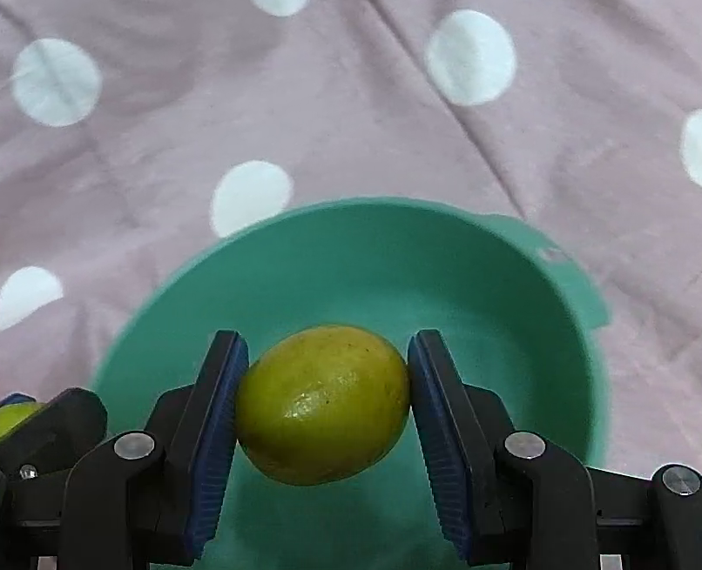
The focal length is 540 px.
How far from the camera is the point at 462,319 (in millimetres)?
258

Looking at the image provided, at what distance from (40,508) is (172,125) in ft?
1.207

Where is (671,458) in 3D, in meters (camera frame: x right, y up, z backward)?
(0.151, -0.087, -0.213)

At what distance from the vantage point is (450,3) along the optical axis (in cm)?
34.3

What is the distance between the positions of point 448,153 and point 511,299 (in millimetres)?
170

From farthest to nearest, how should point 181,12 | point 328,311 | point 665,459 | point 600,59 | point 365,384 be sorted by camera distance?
point 181,12, point 600,59, point 328,311, point 665,459, point 365,384

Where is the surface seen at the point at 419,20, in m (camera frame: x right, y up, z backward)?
(0.052, 0.191, -0.356)

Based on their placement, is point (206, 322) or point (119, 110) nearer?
point (206, 322)

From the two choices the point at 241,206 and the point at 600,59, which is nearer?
the point at 600,59

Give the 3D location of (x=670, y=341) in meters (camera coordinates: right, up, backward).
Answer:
(0.165, -0.035, -0.245)

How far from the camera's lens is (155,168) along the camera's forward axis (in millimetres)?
392

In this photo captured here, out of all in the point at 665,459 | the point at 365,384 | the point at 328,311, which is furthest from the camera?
the point at 328,311

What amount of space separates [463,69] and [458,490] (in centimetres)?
33.0

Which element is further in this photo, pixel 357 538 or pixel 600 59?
pixel 600 59

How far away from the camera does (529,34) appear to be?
32.7 cm

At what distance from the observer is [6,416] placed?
0.149 m

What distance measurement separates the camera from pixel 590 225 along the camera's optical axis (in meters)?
0.299

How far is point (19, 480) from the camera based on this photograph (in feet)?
0.244

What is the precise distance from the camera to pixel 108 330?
1.041 ft

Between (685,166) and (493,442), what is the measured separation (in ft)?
0.923

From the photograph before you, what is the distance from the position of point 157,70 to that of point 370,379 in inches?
13.72

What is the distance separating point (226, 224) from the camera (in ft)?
1.282

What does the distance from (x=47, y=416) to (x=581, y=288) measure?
0.180 meters
